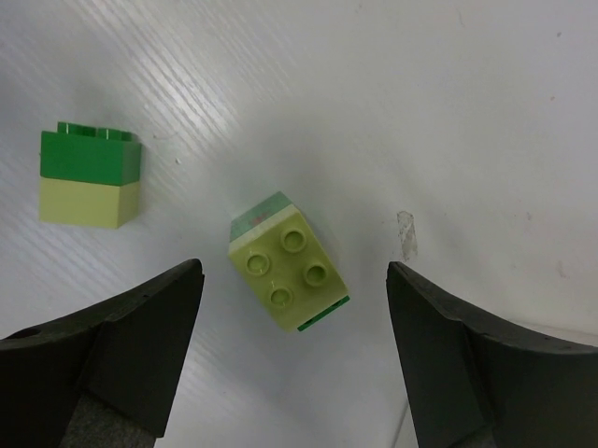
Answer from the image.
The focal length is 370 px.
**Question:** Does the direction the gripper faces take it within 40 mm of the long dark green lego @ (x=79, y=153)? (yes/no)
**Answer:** No.

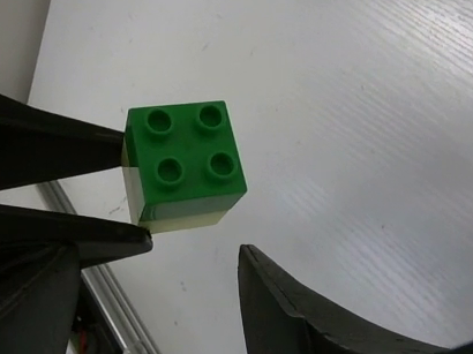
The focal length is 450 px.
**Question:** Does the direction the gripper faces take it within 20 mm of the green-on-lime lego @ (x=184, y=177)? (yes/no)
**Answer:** No.

